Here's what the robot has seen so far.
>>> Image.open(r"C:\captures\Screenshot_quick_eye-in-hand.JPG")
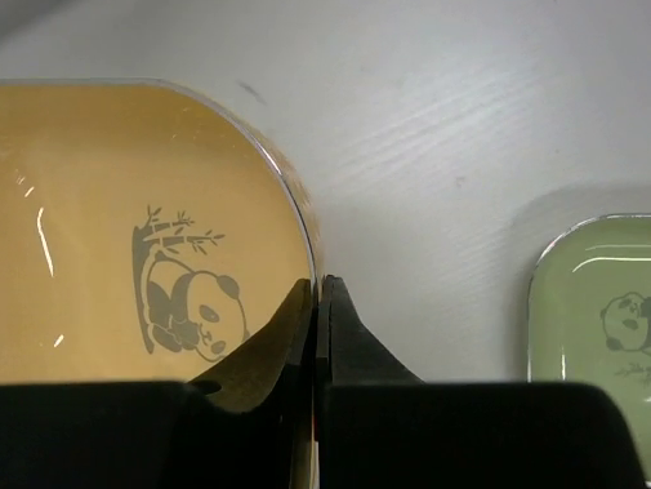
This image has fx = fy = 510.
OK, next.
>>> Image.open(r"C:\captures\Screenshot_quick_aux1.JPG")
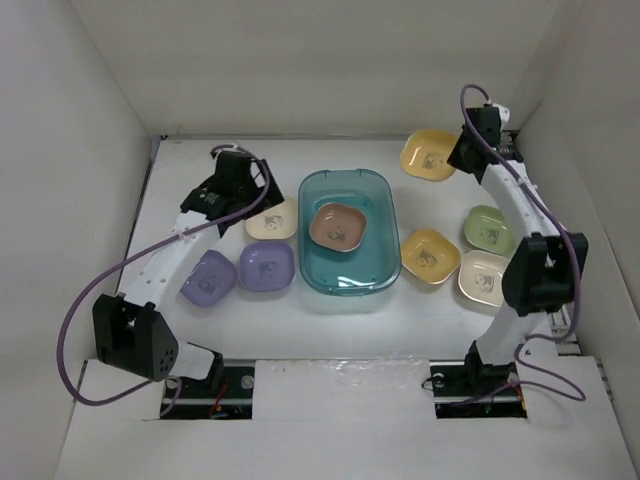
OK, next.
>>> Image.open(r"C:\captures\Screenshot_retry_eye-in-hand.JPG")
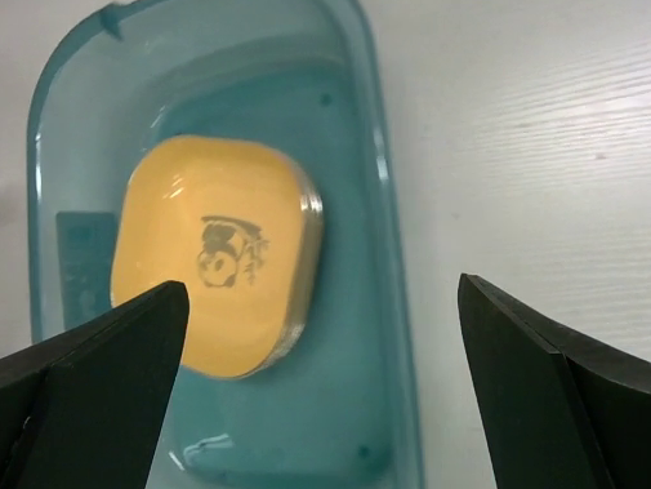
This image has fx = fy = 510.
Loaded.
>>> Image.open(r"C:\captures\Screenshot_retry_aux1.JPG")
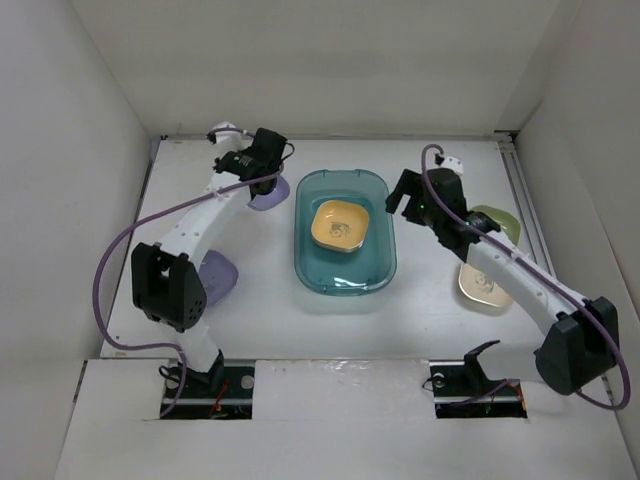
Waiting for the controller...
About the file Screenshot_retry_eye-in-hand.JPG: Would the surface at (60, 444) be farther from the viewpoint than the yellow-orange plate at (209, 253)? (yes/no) No.
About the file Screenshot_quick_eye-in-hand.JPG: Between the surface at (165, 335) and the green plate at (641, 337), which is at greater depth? The farther one is the green plate at (641, 337).
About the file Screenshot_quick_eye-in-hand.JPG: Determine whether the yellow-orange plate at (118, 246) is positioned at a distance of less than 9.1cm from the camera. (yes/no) No.
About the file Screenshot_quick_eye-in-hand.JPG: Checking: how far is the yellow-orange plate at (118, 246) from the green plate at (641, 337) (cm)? Best guess: 28.6cm.
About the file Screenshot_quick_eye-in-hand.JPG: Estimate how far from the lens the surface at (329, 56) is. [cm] I'd estimate 32.6cm.
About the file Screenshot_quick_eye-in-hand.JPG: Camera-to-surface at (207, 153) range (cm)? Close to 17.7cm.
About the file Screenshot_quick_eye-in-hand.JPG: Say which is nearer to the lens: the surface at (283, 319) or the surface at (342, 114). The nearer one is the surface at (283, 319).
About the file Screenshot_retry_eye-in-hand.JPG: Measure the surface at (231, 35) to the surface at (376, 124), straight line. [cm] Around 14.7cm, point to point.
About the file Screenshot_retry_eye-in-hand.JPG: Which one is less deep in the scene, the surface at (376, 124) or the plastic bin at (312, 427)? The surface at (376, 124) is closer to the camera.
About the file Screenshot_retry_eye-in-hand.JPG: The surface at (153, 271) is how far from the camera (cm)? 36.2cm, roughly.
